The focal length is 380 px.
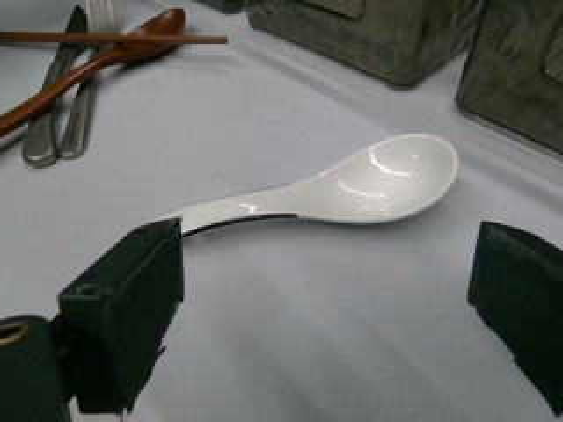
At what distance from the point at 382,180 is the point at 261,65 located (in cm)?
13.8

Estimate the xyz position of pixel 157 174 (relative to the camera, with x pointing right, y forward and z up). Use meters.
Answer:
(-0.062, 0.193, 0.018)

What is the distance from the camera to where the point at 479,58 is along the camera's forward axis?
0.176 metres

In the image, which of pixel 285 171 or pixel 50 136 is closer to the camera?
pixel 285 171

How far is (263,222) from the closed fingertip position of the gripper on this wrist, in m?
0.057

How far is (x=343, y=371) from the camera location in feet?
0.399

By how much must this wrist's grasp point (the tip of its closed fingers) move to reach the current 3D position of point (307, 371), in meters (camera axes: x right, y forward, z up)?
(-0.003, 0.011, -0.045)

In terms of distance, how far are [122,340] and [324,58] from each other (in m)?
0.227

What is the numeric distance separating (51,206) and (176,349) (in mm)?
105

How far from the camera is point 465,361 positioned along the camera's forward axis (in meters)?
0.119

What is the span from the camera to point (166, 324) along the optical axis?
3.26 inches

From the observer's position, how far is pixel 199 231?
6.02 inches

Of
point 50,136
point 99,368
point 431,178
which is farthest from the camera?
point 50,136

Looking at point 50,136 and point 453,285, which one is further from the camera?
point 50,136

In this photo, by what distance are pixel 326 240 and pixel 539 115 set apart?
4.42 inches

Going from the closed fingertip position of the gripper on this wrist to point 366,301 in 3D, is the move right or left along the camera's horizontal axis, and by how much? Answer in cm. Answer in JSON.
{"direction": "right", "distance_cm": 2.0}

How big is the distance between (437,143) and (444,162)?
0.034 ft

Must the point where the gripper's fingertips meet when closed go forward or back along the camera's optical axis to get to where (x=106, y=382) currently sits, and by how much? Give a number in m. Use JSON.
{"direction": "back", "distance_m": 0.049}

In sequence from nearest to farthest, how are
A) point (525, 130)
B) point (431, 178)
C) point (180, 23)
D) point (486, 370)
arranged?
point (486, 370), point (431, 178), point (525, 130), point (180, 23)

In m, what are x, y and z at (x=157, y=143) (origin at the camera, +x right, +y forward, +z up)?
(-0.068, 0.210, 0.037)

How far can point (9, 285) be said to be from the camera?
0.158m

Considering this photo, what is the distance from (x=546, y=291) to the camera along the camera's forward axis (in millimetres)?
69

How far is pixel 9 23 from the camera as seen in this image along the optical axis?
13.76 inches

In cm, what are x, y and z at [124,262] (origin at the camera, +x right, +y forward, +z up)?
(-2.9, 7.1, -1.0)

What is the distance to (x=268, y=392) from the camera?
120 mm

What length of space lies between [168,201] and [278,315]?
0.262 feet

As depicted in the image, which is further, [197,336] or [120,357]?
[197,336]
